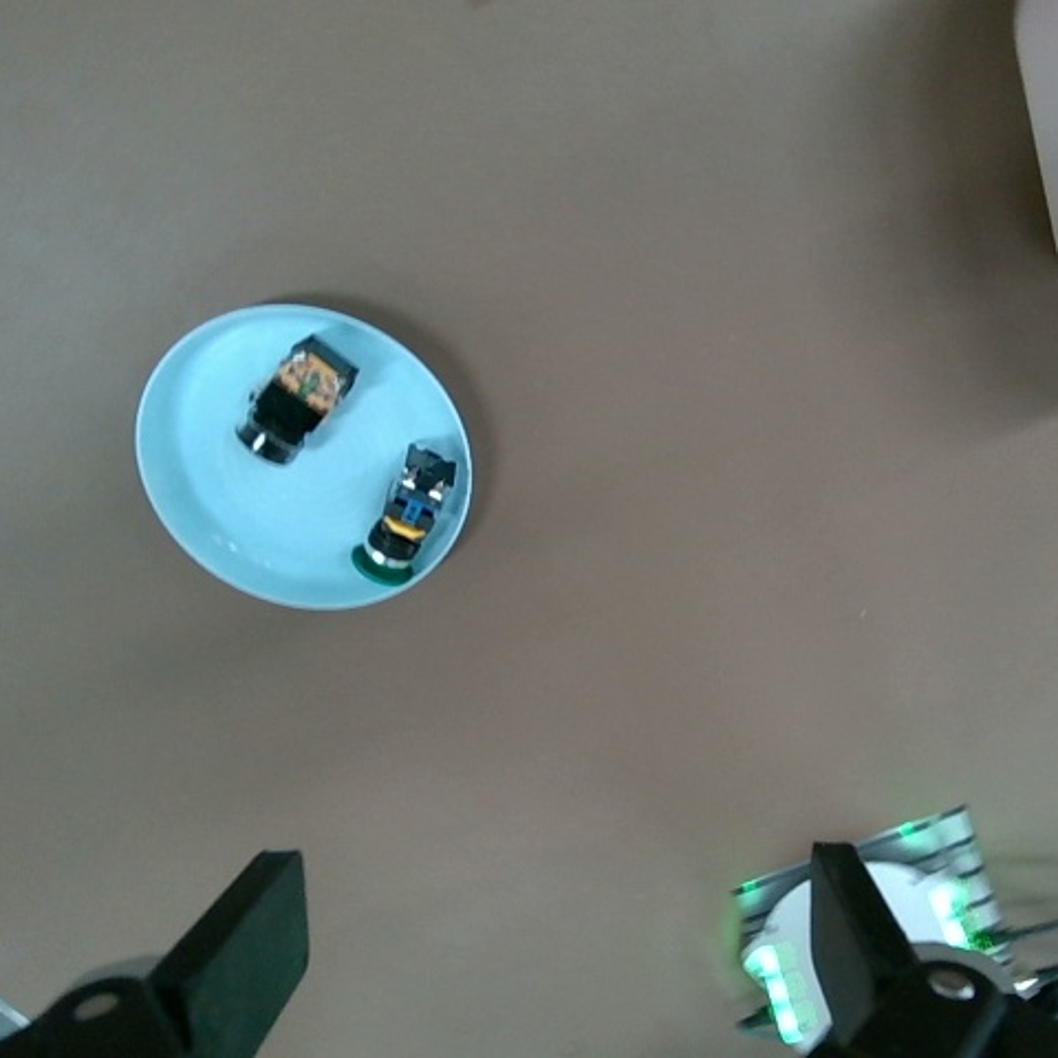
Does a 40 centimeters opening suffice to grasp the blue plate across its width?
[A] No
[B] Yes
B
